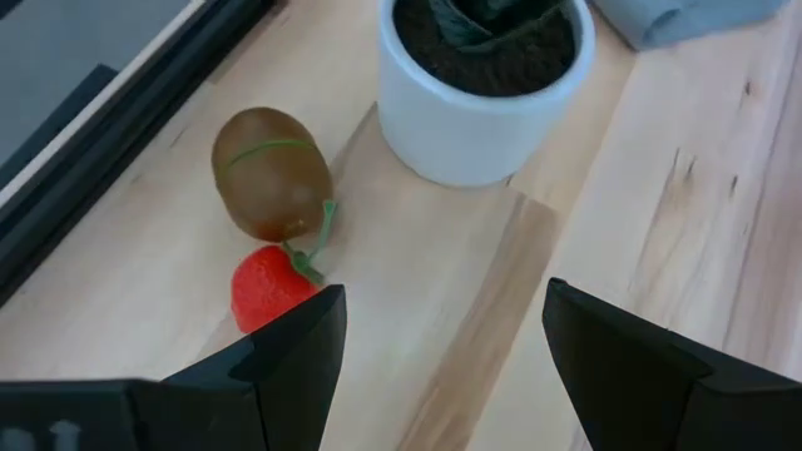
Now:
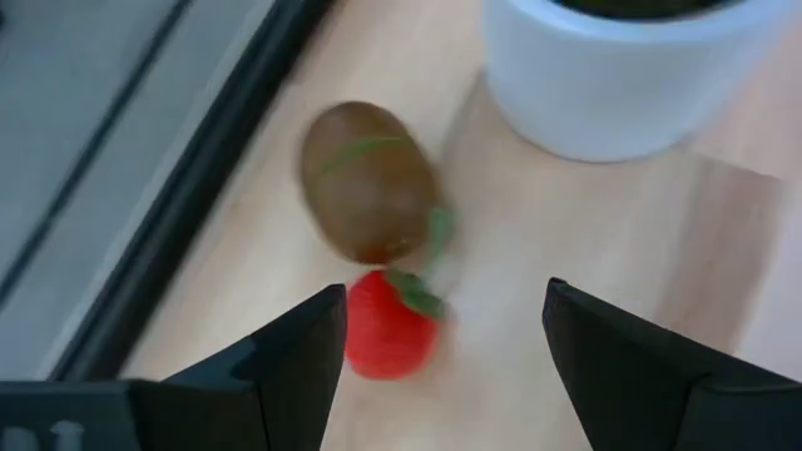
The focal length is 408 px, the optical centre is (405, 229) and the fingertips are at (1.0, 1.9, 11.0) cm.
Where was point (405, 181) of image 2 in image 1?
[306, 178]
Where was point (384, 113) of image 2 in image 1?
[292, 122]
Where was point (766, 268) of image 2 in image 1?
[542, 277]
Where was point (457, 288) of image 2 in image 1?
[337, 268]
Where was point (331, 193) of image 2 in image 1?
[241, 179]
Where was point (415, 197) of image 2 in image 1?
[313, 192]
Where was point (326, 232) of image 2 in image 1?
[233, 211]
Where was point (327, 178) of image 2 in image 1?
[238, 167]
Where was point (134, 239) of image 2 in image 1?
[23, 192]
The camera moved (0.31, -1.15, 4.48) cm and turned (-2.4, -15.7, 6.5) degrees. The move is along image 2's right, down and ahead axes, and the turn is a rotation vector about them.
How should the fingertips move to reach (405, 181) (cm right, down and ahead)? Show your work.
Match in image 1: (306, 178)
Lens distortion: small
Without the rotation = (306, 178) rotated by (2.4, 15.7, -6.5) degrees = (413, 167)
Shift in y = 167 - 181 = -14 px
Pixels from centre = 167 - 229 = -62 px
Depth = (focal length * move down - pixels from centre * move ahead) / shift = (408 * (-1.15) - (-62) * 4.48) / (-14) = (-469.2 - (-277.76)) / (-14) = -191.44 / (-14) = 13.7 cm
Right of the camera = (x - centre x) * depth / focal length = (405 - 405) * 13.7 / 408 = 0.0 cm
Down from the camera = (y - centre y) * depth / focal length = (181 - 229) * 13.7 / 408 = -1.6 cm
From the fingertips = (right, down, depth) - fingertips = (0.0, -1.6, 13.7) - (1.0, 1.9, 11.0) = (-1.0, -3.5, 2.7) cm
Is that point where the fingertips would close? no
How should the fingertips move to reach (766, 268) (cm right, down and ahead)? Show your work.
Match in image 1: (542, 277)
Lens distortion: small
Without the rotation = (542, 277) rotated by (2.4, 15.7, -6.5) degrees = (686, 240)
Shift in x = 686 - 766 = -80 px
Pixels from centre = 686 - 405 = 281 px
Depth = (focal length * move right - pixels from centre * move ahead) / shift = (408 * 0.31 - 281 * 4.48) / (-80) = (126.48 - 1258.88) / (-80) = -1132.4 / (-80) = 14.2 cm
Right of the camera ~ 12.8 cm
Down from the camera ~ 1.4 cm
From the fingertips = (right, down, depth) - fingertips = (12.8, 1.4, 14.2) - (1.0, 1.9, 11.0) = (11.8, -0.5, 3.2) cm
Is that point where the fingertips would close? no
